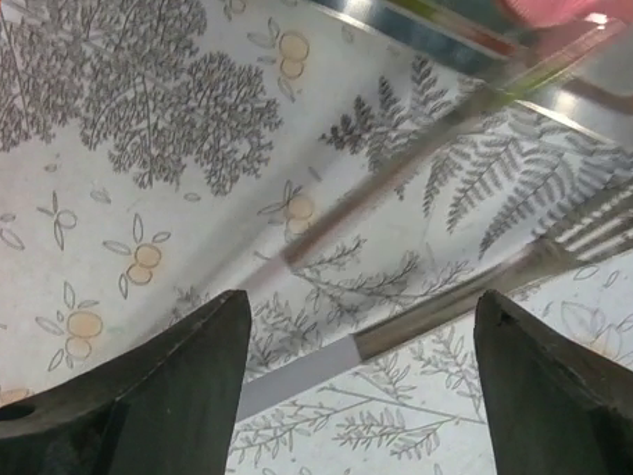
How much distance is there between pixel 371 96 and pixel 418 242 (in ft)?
0.203

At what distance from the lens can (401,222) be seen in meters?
0.242

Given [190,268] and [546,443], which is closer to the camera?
[546,443]

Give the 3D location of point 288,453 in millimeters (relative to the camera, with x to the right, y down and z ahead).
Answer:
(-12, 93, 262)

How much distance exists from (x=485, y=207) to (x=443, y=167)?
0.083ft

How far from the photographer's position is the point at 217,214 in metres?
0.234

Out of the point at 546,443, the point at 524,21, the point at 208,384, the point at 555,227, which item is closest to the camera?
the point at 546,443

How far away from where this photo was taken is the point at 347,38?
22.2 centimetres

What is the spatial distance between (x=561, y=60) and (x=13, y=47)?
20.2 centimetres

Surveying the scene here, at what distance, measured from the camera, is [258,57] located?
0.221 meters

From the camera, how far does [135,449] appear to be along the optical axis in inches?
3.16

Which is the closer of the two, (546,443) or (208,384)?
(546,443)

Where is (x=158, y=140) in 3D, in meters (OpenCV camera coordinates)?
(-0.057, -0.035, 0.225)

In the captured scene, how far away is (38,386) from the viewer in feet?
0.797

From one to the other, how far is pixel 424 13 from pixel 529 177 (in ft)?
0.259

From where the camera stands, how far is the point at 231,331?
132mm

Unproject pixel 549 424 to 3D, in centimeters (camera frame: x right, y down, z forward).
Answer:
(3.4, 2.8, 8.6)

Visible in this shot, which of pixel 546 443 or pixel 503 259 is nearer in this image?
pixel 546 443

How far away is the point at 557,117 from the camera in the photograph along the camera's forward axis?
23.6 cm

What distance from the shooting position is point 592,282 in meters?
0.257

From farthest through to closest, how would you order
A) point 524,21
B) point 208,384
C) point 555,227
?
point 555,227 > point 524,21 > point 208,384

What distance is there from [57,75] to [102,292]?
8.1cm

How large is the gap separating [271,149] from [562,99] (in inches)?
4.65
